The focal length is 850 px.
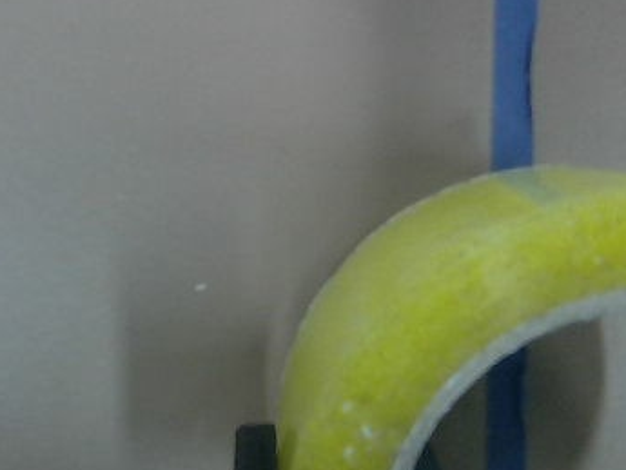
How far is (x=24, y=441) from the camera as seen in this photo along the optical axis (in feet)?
0.56

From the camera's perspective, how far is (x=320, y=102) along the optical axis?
176mm

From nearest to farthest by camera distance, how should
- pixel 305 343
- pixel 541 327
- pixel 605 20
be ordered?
pixel 541 327 → pixel 305 343 → pixel 605 20

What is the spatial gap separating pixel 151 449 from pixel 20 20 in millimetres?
90

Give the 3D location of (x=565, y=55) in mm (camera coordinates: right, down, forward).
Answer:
(53, -38, 185)

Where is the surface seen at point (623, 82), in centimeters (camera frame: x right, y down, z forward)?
(6.7, -3.3, 18.8)

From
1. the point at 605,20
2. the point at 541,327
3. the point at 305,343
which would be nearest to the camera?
the point at 541,327

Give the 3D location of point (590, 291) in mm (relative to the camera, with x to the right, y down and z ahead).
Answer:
(40, 8, 123)

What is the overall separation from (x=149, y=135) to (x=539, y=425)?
107mm

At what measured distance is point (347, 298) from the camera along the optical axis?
15.2cm

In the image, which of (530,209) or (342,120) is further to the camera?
(342,120)

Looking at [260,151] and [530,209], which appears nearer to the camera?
[530,209]

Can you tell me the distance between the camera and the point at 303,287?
0.18 meters

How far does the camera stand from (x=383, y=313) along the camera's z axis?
12.5 centimetres

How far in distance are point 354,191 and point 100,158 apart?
0.05 meters

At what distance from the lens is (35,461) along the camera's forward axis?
0.17m

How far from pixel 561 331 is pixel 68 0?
0.12 metres

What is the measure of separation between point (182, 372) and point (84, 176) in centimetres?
4.5

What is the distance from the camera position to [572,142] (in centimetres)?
18.7

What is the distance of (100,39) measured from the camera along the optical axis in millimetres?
166

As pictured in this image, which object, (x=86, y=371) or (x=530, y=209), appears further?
(x=86, y=371)

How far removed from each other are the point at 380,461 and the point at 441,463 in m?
0.07

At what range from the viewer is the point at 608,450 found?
0.641 feet
